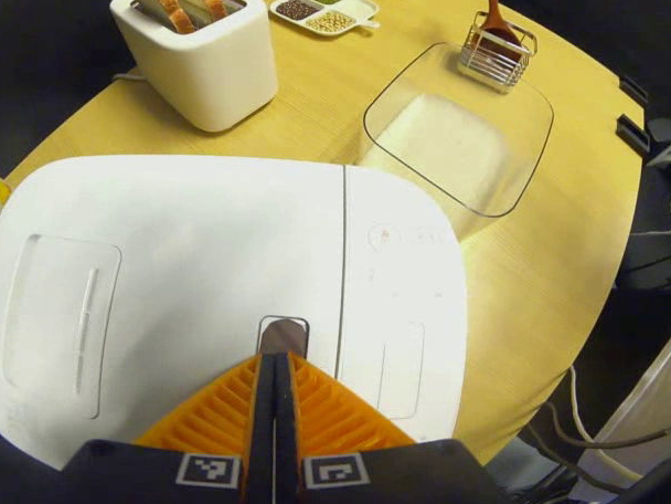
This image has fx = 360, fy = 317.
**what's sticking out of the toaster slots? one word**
Bread

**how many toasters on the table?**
Just one

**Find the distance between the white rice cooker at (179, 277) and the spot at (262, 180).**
roughly 7 cm

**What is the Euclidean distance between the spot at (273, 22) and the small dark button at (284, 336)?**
roughly 57 cm

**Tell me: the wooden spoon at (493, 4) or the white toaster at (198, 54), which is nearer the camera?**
the white toaster

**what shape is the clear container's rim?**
It's a square with rounded corners.

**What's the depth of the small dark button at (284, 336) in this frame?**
roughly 14 cm

